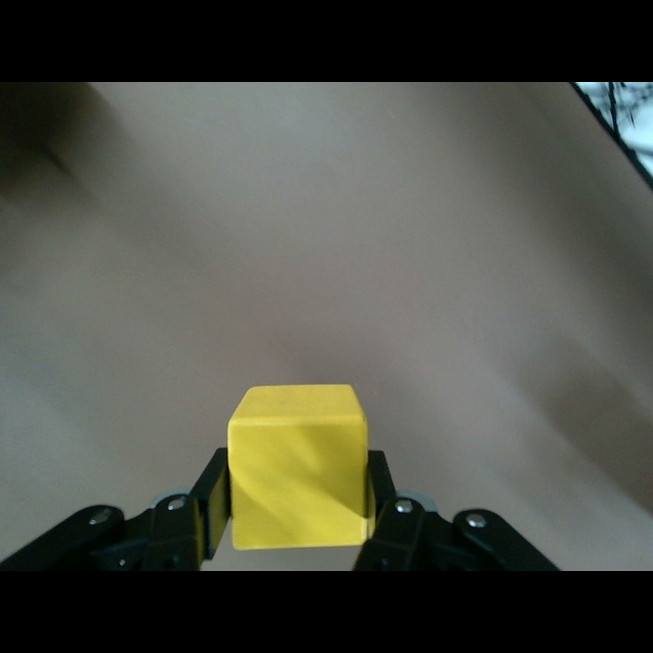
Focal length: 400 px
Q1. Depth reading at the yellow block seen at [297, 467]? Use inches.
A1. 5 in

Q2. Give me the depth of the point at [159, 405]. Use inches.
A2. 21 in

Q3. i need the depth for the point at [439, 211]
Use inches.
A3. 19 in

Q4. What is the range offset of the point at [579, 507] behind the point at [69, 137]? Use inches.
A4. 3 in

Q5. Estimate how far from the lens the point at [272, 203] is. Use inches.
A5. 19 in

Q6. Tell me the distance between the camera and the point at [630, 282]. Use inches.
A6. 19 in

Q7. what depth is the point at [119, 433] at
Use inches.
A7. 22 in

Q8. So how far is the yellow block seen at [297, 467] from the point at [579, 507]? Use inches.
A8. 23 in

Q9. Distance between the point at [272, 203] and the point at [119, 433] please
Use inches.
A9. 15 in

